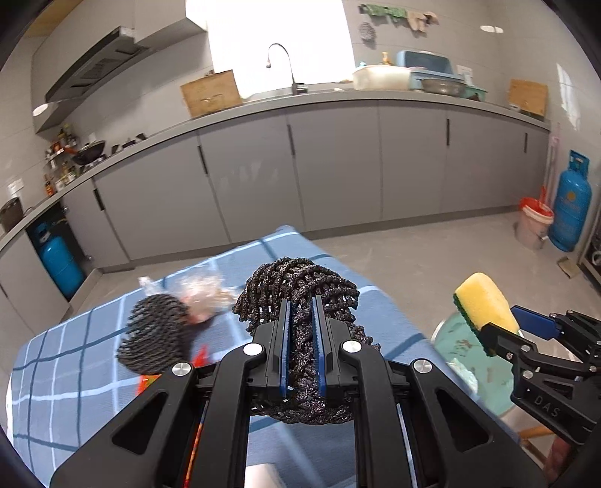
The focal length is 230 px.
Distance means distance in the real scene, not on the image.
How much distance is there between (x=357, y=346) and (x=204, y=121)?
3.680ft

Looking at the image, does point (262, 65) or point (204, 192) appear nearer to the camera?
point (204, 192)

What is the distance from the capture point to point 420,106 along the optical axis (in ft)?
2.869

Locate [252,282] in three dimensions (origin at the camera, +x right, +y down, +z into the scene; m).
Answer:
(-0.029, 0.023, 0.147)

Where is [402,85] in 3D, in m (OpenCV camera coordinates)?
(0.515, -0.790, 0.853)

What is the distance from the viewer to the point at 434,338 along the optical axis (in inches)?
12.41

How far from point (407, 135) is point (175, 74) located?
158.6 centimetres

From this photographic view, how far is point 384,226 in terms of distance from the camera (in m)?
1.273

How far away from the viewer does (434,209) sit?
3.967 feet

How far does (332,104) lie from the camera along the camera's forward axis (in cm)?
89.3

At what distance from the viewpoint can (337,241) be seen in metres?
1.287

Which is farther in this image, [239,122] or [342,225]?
[342,225]

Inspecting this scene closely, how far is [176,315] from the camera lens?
0.253m

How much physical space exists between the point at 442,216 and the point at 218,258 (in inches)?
52.96

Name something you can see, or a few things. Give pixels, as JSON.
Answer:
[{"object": "clear bag", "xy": [201, 291]}, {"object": "orange wrapper", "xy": [148, 381]}, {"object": "white block", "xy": [263, 475]}, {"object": "black mesh", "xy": [301, 289]}]

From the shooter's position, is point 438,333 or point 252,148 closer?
point 438,333

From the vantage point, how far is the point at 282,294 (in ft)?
0.456

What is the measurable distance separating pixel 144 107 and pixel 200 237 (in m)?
1.184
